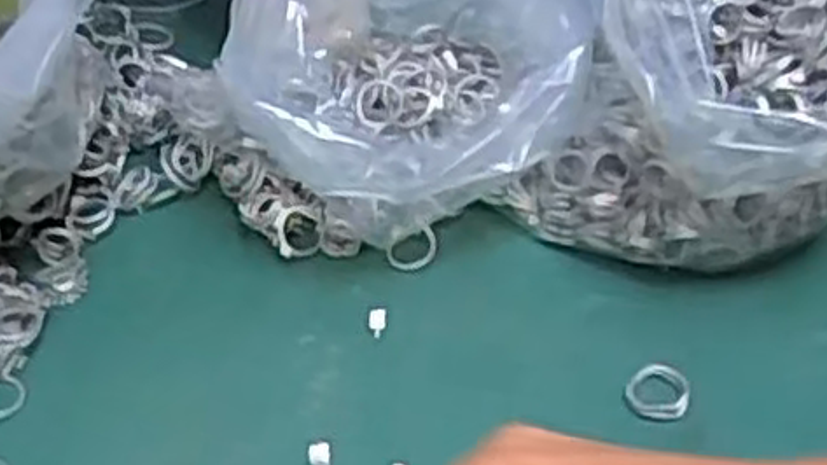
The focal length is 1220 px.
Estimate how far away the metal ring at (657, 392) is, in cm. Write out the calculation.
Edges: (623, 394), (691, 394)
True size ≈ 2.5 cm
Size in pixels = 691 - 623 = 68 px
Depth = focal length × true size / size in pixels = 1220 × 2.5 / 68 = 44.9 cm
